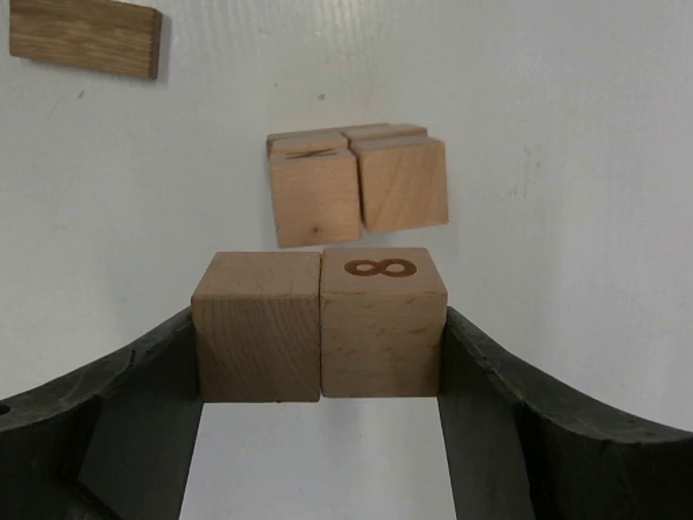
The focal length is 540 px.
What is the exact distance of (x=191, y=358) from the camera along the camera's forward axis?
0.127 metres

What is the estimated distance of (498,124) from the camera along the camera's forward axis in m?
0.272

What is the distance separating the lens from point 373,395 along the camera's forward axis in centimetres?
13.2

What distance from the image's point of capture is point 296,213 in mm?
183

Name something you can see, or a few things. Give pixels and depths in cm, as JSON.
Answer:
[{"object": "tower", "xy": [360, 183], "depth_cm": 18.6}]

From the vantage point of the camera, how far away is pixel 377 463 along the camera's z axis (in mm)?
329

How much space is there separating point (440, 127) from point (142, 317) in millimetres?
184

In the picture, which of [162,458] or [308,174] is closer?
[162,458]

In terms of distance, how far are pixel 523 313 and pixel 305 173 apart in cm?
18.3

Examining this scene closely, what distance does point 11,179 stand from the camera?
9.96 inches

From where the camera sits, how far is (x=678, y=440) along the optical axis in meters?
0.041

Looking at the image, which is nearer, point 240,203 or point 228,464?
point 240,203

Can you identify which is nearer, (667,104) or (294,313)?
(294,313)

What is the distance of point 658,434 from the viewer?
0.066 m

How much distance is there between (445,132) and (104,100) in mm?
166

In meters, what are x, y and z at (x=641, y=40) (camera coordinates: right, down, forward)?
(0.150, -0.111, 0.267)

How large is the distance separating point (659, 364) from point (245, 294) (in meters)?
0.306

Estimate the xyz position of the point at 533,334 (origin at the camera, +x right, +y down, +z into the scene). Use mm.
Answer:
(109, 43, 313)
